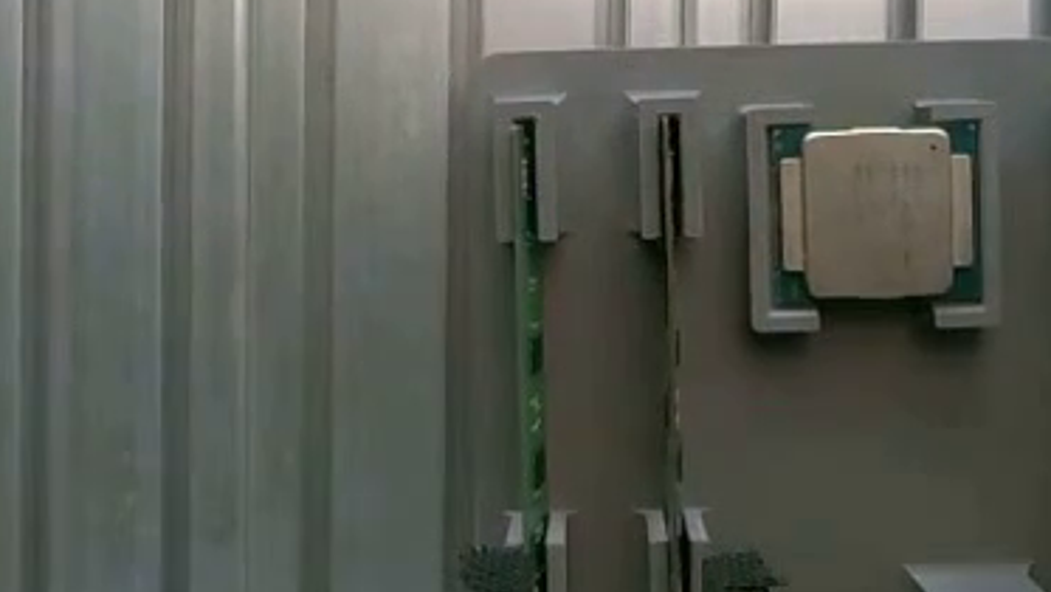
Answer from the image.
By my estimate, the square silver processor at (877, 184) is 28.3 centimetres from the camera.
To fit around the square silver processor at (877, 184), the fingers should spread 3.8 centimetres.
